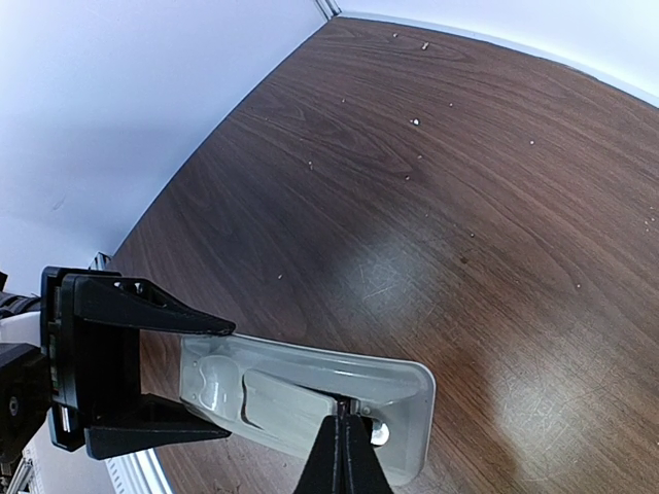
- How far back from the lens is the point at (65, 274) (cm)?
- Roughly 14.0cm.
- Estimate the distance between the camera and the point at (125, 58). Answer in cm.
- Roughly 46.9cm.
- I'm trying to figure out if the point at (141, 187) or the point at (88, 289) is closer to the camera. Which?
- The point at (88, 289).
